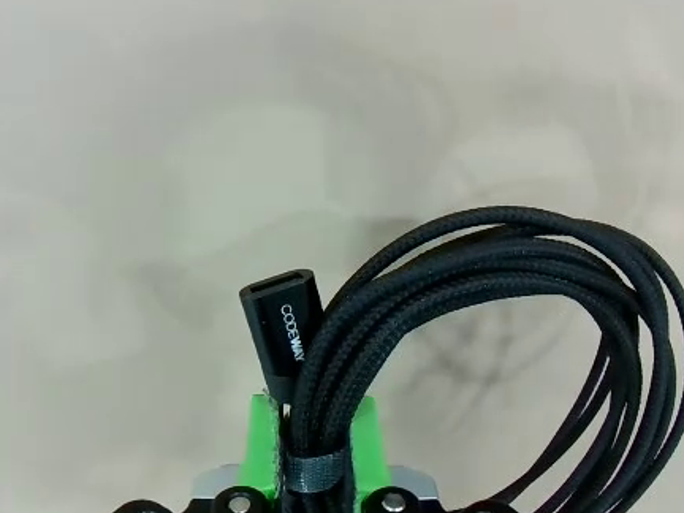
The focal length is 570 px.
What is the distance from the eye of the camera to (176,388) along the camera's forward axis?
8.86 inches

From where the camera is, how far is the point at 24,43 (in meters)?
0.182

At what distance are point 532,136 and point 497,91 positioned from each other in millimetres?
21

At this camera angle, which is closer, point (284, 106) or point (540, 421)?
point (284, 106)

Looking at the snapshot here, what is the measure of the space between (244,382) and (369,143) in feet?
0.346

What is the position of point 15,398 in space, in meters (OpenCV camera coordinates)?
(-0.147, 0.063, 0.224)

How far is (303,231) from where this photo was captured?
20.8 centimetres

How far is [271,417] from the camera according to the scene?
13.3 centimetres

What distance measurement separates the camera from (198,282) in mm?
212

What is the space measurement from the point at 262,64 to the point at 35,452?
201mm

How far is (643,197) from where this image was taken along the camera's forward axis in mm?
209

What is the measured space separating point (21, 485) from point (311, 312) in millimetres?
211

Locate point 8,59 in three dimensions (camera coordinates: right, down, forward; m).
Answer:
(-0.124, -0.077, 0.183)

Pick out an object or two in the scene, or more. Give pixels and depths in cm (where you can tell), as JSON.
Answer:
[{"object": "black plug", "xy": [277, 328], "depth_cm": 12.9}, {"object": "coiled black cable", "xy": [528, 363]}, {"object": "tan worktop", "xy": [102, 141], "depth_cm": 19.5}]

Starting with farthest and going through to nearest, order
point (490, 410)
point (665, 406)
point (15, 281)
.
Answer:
point (490, 410), point (15, 281), point (665, 406)

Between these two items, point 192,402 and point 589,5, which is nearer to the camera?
point 589,5

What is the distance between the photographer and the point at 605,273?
0.132 metres

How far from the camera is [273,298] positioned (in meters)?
0.127
